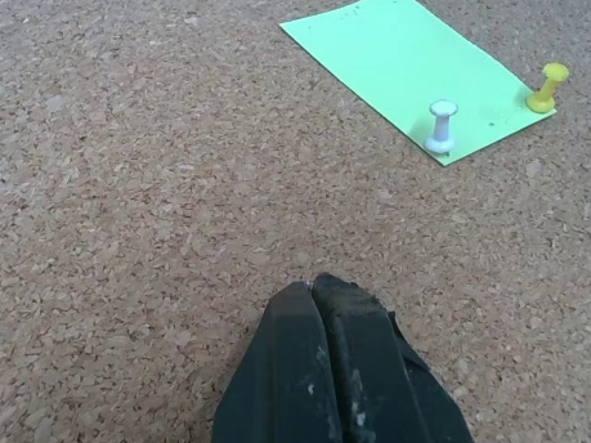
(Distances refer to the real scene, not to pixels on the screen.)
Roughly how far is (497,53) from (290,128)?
0.086 m

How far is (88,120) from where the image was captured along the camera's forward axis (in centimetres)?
12.8

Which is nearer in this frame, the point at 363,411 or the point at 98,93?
the point at 363,411

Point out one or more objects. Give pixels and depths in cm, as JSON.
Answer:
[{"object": "white pushpin", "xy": [440, 125], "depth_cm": 13.4}, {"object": "yellow pushpin", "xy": [549, 86], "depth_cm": 15.2}]

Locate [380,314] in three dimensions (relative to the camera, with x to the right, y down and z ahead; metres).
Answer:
(0.014, 0.015, 0.083)

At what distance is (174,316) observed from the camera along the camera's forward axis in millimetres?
99

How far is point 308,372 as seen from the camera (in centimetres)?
6.7

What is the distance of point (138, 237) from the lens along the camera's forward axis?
109 mm

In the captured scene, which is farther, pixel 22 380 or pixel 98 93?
pixel 98 93

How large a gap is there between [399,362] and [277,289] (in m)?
0.041

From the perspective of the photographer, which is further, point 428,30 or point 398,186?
point 428,30

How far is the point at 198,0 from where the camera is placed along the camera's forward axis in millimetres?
168

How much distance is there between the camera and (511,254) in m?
0.123

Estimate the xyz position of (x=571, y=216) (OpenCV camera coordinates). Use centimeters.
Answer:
(7.1, -0.1, 13.4)

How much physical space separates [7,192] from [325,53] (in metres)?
0.099

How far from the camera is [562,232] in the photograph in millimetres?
130

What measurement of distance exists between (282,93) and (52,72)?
0.063 metres

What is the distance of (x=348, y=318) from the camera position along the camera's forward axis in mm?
80
